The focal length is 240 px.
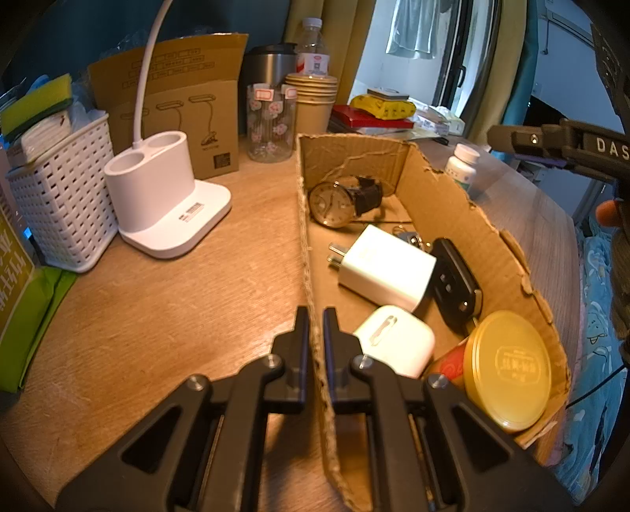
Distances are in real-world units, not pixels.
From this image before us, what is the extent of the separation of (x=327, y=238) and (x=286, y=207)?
5.9cm

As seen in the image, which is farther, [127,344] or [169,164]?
[169,164]

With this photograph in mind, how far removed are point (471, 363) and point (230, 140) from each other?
30.0cm

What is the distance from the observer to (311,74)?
28.6 centimetres

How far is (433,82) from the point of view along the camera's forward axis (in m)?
1.331

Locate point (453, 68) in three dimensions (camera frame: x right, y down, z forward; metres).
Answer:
(0.657, -0.869, 0.729)

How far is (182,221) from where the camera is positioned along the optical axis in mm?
189

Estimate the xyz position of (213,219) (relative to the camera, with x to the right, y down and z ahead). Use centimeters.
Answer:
(-8.8, -3.0, 20.0)

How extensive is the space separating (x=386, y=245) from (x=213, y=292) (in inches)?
4.96

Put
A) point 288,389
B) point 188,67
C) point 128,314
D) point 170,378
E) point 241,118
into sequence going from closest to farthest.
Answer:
point 288,389
point 170,378
point 128,314
point 188,67
point 241,118

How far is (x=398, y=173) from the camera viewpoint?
0.249 m

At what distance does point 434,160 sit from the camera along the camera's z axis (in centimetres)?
38.8

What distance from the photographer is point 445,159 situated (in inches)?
15.95

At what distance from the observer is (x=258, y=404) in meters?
0.060

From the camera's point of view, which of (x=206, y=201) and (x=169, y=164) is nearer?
(x=169, y=164)

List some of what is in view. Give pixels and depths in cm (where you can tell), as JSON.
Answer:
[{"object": "white earbud case", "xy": [396, 339], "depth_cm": 12.0}, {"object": "glass jar", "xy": [272, 122]}, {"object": "white lattice basket", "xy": [63, 197]}, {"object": "black car key", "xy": [457, 284], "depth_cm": 14.3}, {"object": "gold-lidded tin", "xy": [508, 360]}, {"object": "torn cardboard box", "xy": [453, 197], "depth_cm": 17.0}]

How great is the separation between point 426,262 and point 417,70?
2076 millimetres

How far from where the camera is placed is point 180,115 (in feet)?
0.642
